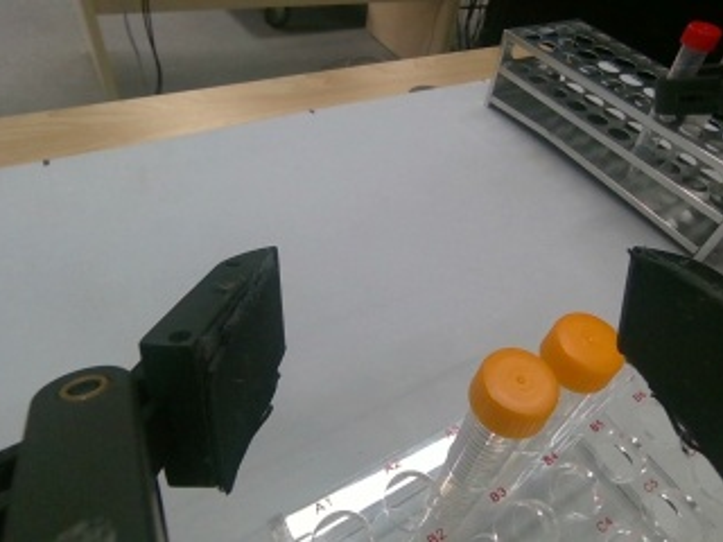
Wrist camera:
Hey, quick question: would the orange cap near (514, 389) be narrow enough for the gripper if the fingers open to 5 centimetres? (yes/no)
yes
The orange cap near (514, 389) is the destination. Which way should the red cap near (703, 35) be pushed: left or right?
left
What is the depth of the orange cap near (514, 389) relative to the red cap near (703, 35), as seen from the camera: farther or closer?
closer
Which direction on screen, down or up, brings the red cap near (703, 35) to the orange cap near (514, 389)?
down
